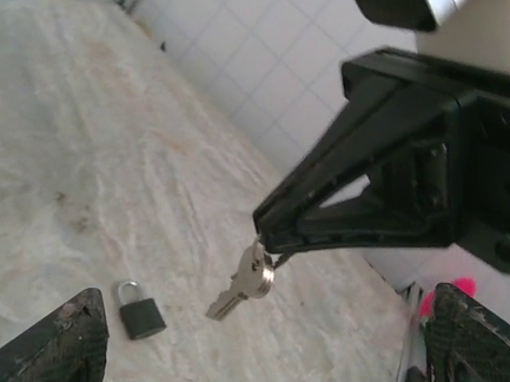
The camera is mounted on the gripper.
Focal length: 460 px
Tell me: is the black padlock closer to or farther from the camera than the key?
Answer: Farther.
The key: which way does the black padlock have to move to get there, right or left?
Answer: Right.
